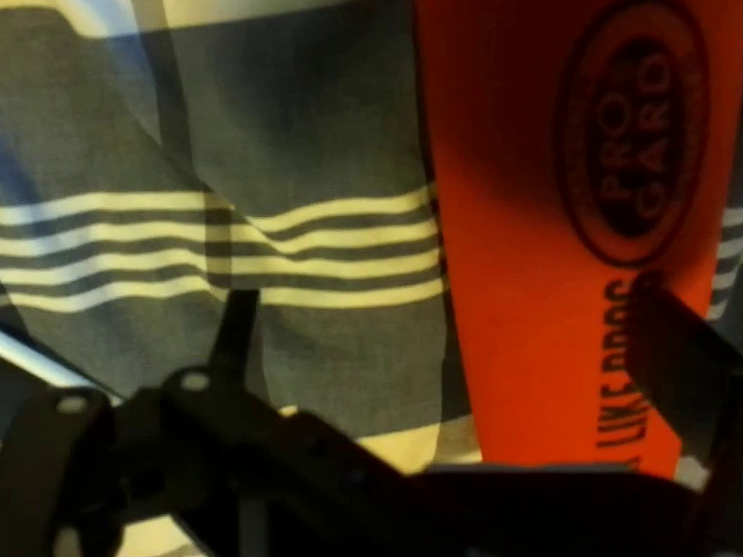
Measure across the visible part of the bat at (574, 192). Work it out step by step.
True size ≈ 7.6 cm
Edges: (437, 192), (726, 192)
Size in the image = 726 - 437 = 289 px
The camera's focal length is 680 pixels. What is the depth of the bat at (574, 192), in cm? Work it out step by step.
Depth = focal length · true size / size in the image = 680 · 7.6 / 289 = 17.9 cm
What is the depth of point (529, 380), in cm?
22.3
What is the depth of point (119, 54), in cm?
19.3
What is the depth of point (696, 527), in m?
0.075
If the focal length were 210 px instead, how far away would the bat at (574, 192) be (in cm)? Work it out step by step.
Depth = focal length · true size / size in the image = 210 · 7.6 / 289 = 5.5 cm
